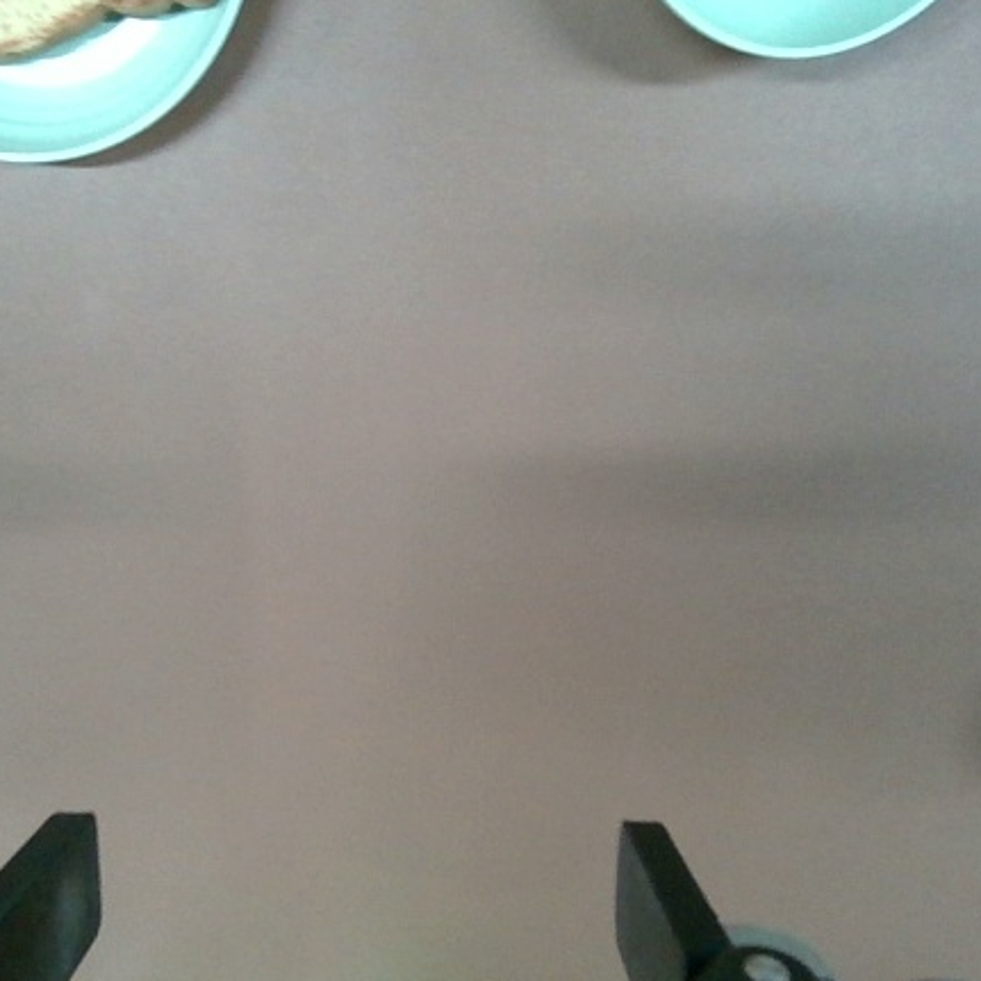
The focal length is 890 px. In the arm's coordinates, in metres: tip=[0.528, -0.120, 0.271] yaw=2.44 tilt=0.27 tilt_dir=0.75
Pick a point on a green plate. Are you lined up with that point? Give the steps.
Green plate: at (21, 108)
Where the gripper would land: (410, 463)
Error right in the image: about -0.158 m
Error up in the image: about 0.157 m
Image right, in the arm's axes = (cos(yaw), sin(yaw)) = (cos(2.44), sin(2.44)) = (-0.764, 0.645)
Image up, in the arm's axes = (-sin(yaw), cos(yaw)) = (-0.645, -0.764)
Move = error right * image right + error up * image up = -0.158 * (-0.764, 0.645) + 0.157 * (-0.645, -0.764) = (0.019, -0.222) m
Target = tip + move = (0.528, -0.120) + (0.019, -0.222) = (0.547, -0.342) m
Length of the move = sqrt(0.019^2 + (-0.222)^2) = 0.223 m
Lined up (within 0.02 m)? 0.223 >= 0.02, so no
